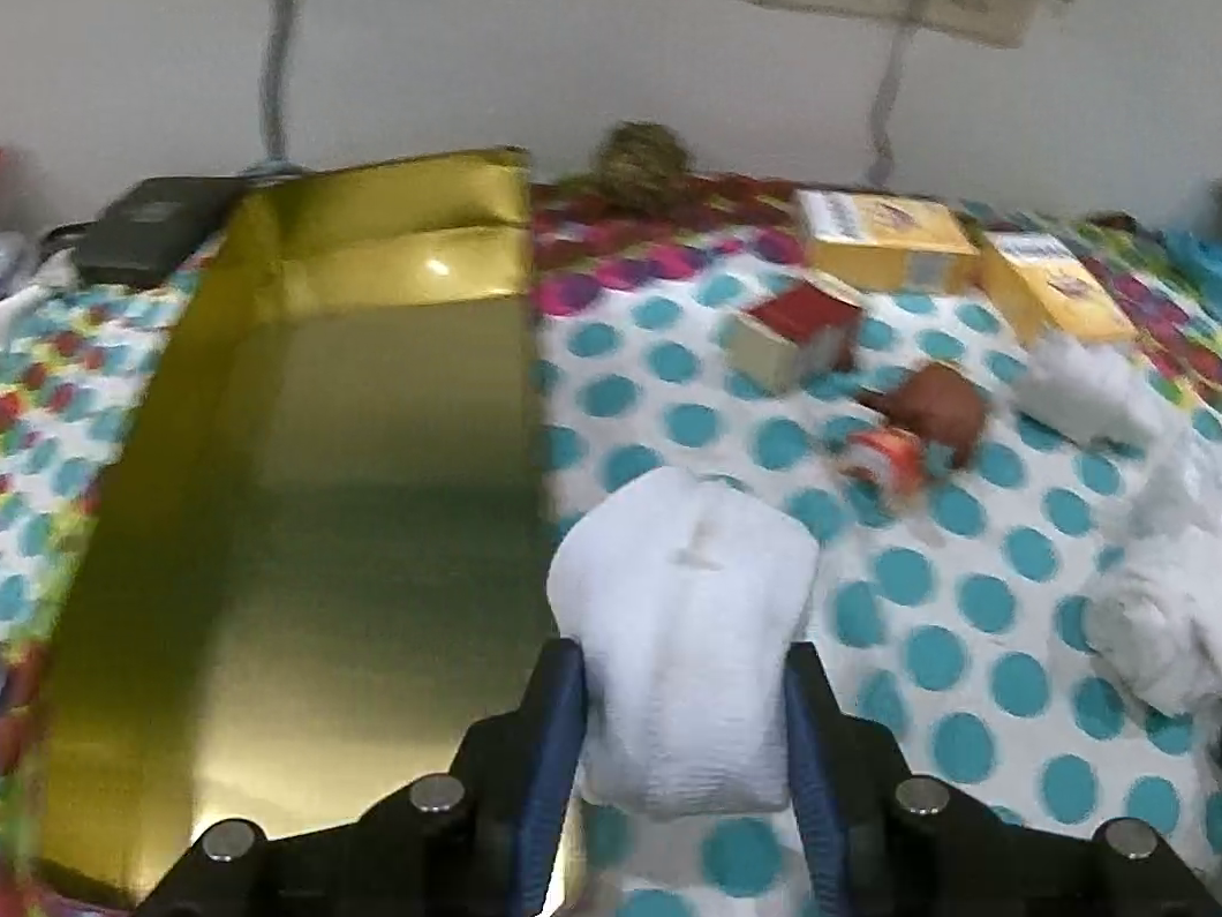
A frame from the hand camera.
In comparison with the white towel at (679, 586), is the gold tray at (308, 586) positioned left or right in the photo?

Left.

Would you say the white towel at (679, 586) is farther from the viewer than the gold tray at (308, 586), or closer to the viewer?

Closer.

